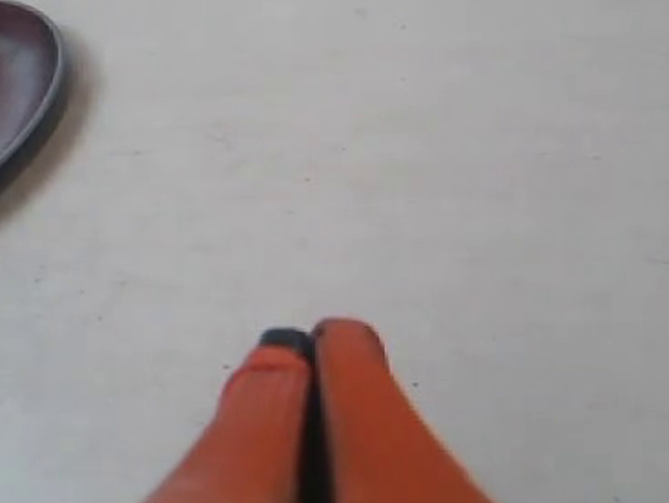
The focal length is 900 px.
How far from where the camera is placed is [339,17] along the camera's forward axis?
48.6cm

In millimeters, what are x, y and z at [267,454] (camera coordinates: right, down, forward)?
(-6, 19, 85)

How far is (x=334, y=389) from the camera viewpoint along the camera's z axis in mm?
98

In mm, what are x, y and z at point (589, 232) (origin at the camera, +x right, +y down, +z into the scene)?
(96, -7, 341)

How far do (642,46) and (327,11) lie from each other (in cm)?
17.3

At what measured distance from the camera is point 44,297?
38.5 cm

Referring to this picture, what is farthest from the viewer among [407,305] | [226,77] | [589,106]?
[226,77]

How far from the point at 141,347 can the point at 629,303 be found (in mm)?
181

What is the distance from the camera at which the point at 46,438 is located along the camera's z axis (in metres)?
0.33

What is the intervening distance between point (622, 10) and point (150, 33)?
26.5cm

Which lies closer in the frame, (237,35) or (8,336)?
(8,336)

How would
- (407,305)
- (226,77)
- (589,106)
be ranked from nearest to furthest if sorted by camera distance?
1. (407,305)
2. (589,106)
3. (226,77)

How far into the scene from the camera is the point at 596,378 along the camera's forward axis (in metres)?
0.30

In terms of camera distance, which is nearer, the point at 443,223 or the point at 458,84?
the point at 443,223

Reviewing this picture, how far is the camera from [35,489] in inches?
12.59

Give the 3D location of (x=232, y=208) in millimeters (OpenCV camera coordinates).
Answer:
(-45, -19, 397)

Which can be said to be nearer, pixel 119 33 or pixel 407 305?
pixel 407 305

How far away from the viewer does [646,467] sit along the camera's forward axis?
0.28m

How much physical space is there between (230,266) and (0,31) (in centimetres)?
27.7

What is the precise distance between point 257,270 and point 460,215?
8.5 cm

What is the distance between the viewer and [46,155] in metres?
0.46

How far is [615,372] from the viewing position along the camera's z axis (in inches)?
11.79

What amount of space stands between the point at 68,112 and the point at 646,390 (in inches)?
12.98
